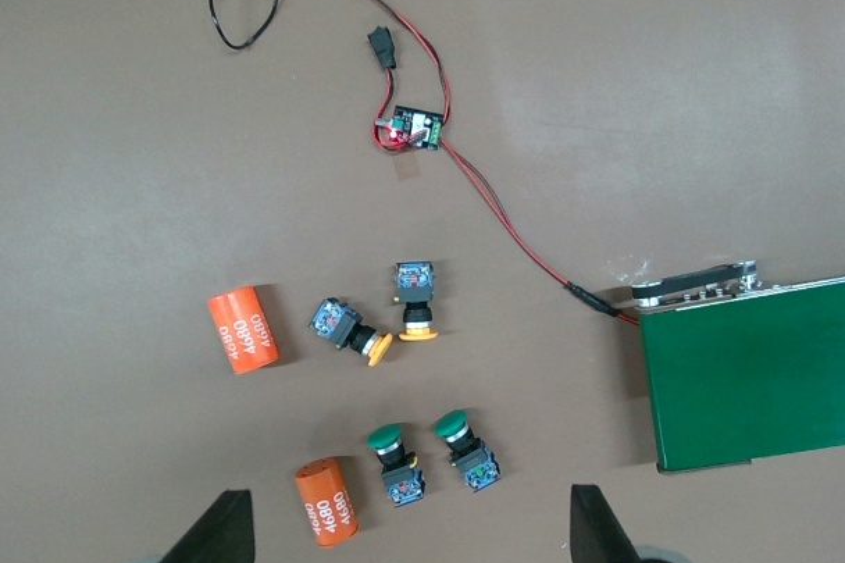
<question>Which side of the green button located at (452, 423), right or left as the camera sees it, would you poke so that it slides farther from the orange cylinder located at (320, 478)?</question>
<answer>left</answer>
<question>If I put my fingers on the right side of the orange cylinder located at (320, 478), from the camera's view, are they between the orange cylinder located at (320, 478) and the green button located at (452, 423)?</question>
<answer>yes</answer>
